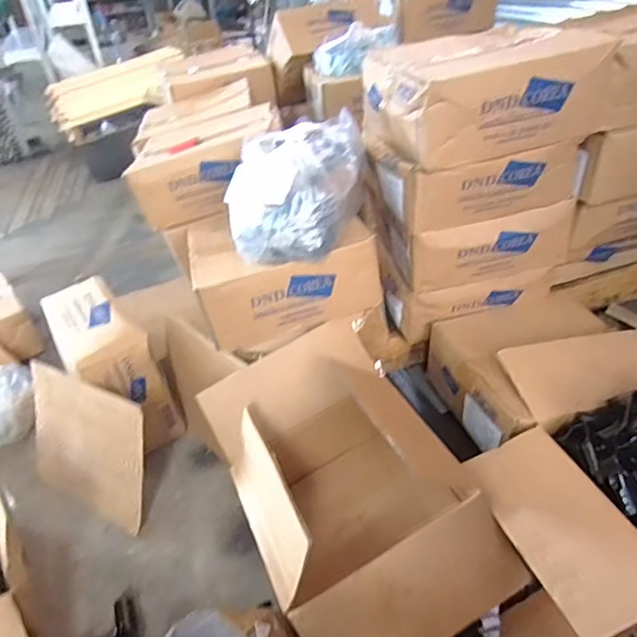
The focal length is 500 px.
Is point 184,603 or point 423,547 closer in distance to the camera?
point 423,547

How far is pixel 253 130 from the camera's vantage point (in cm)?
112.5

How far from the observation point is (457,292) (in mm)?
968

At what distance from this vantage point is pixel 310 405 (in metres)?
0.889

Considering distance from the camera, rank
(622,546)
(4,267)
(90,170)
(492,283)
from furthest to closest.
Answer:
(90,170) → (4,267) → (492,283) → (622,546)

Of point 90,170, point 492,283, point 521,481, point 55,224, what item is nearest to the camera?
point 521,481

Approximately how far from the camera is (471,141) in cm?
77.2

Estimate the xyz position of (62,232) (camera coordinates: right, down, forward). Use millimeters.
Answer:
(-1023, -345, 1998)

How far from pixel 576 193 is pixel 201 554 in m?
0.942

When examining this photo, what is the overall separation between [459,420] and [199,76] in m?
1.255

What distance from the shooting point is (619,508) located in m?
0.635

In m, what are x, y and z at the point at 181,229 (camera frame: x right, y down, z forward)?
(-0.285, -0.185, 1.042)

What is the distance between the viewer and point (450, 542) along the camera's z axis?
67.1cm

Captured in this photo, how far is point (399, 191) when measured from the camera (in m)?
0.859

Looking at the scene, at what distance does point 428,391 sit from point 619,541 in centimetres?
47.7

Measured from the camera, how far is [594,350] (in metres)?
0.877

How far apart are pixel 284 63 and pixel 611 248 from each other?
1.070 meters

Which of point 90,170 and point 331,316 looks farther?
point 90,170

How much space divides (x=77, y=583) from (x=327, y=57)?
1.346 meters

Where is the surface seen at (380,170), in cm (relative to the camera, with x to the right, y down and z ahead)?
(11.4, -26.9, 91.1)

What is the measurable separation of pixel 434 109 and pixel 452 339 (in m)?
0.401

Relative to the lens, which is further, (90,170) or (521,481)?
(90,170)

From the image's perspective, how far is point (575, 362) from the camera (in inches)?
34.14
